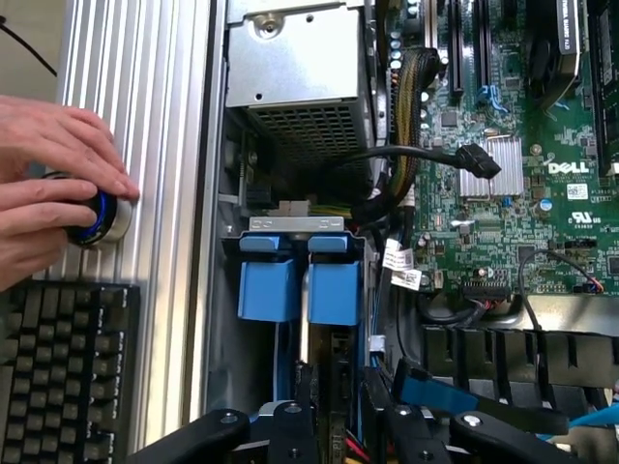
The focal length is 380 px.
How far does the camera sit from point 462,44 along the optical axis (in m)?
0.301

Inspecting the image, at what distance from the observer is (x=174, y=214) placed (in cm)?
37.0

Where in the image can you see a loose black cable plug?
[479,159]

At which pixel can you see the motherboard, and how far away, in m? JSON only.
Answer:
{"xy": [523, 145], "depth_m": 0.288}

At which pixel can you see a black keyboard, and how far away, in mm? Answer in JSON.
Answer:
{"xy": [63, 376], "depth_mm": 328}

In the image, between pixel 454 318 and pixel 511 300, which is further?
pixel 511 300

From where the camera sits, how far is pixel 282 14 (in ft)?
0.588

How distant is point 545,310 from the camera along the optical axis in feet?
0.932

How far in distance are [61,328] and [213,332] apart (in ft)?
0.801

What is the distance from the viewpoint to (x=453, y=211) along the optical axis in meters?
0.293

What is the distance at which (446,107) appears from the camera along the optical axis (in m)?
0.304

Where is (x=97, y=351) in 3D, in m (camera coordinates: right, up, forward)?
(-0.184, -0.100, 0.328)

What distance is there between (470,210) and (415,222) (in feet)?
0.138

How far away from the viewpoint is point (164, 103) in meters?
0.391

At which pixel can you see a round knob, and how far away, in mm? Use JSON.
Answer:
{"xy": [101, 217], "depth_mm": 347}

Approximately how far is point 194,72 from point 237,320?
298 millimetres

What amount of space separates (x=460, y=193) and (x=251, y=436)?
0.245 metres

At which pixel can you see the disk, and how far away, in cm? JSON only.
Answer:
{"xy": [334, 279], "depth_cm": 16.7}

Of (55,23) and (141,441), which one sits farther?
(55,23)

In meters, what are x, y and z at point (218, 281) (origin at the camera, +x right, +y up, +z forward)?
(-0.042, -0.021, 0.177)

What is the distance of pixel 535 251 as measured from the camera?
27.1 centimetres

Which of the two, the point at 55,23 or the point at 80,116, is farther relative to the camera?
the point at 55,23
